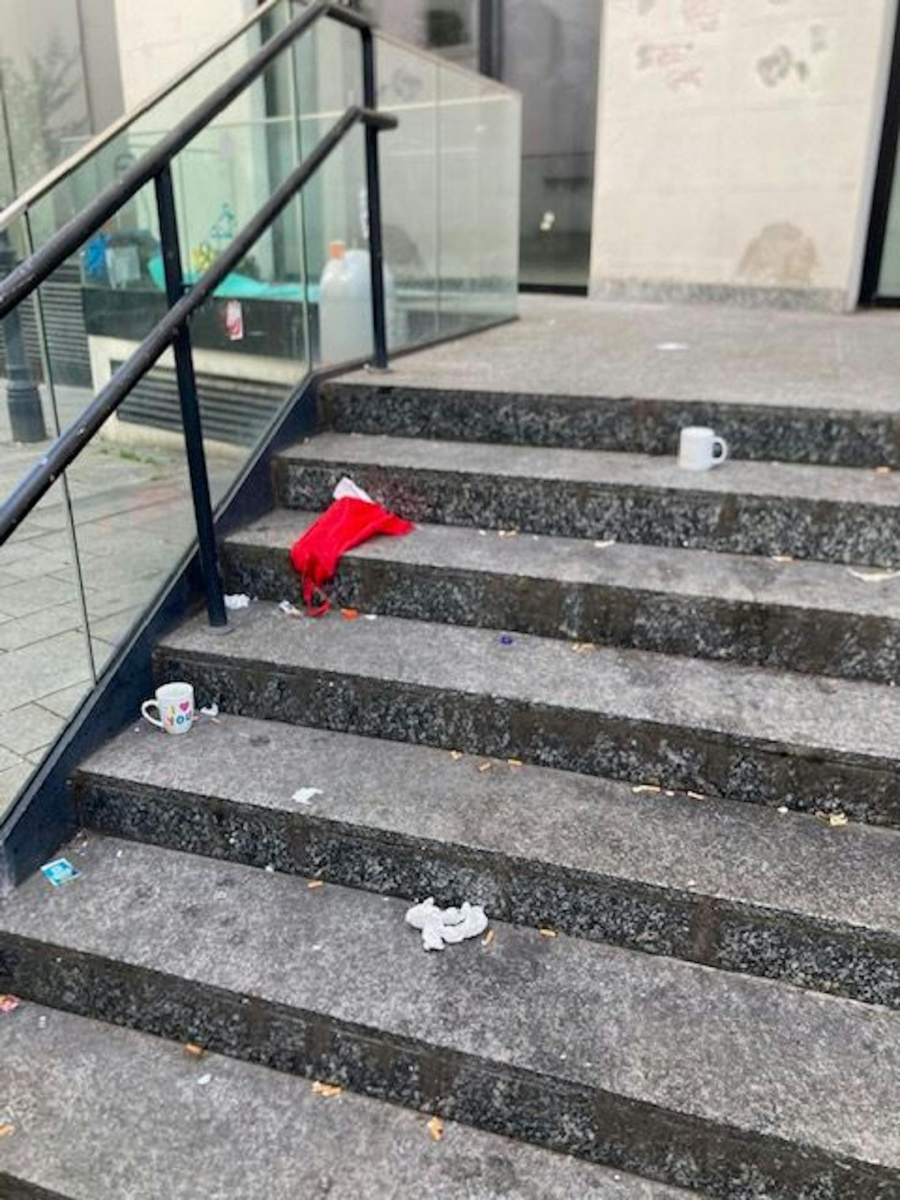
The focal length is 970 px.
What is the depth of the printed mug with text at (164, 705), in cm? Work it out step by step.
Edge pixels: (140, 708), (195, 708)
Real span ≈ 13.2 cm
Span in pixels = 195 − 140 = 55 px
Depth = focal length × real span / span in pixels = 970 × 13.2 / 55 = 232.8 cm
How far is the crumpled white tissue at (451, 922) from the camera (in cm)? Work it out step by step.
Edge pixels: (405, 922), (488, 922)
Real span ≈ 16.0 cm
Span in pixels = 488 − 405 = 83 px
Depth = focal length × real span / span in pixels = 970 × 16.0 / 83 = 187.0 cm
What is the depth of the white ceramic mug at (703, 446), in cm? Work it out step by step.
Edge pixels: (678, 450), (728, 450)
Real span ≈ 13.6 cm
Span in pixels = 728 − 678 = 50 px
Depth = focal length × real span / span in pixels = 970 × 13.6 / 50 = 263.8 cm
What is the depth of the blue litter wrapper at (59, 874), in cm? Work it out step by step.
Edge pixels: (44, 878), (73, 864)
Real span ≈ 6.8 cm
Span in pixels = √((73 − 44)² + (878 − 864)²) = 32 px
Depth = focal length × real span / span in pixels = 970 × 6.8 / 32 = 206.1 cm
